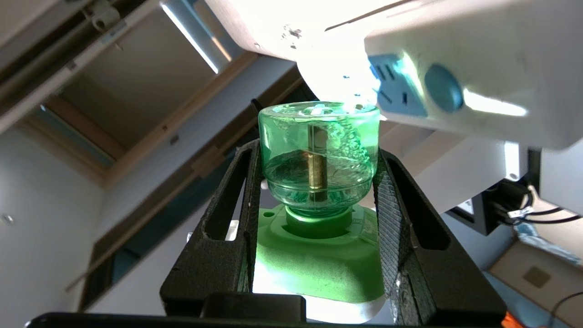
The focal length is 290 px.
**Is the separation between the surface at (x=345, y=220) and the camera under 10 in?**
yes

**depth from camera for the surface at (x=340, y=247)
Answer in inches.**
4.5 in

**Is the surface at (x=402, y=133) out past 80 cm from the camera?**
no

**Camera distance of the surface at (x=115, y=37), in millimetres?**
1822 mm

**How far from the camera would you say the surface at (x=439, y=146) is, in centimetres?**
38.9 cm

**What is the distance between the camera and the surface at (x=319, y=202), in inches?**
4.4 in

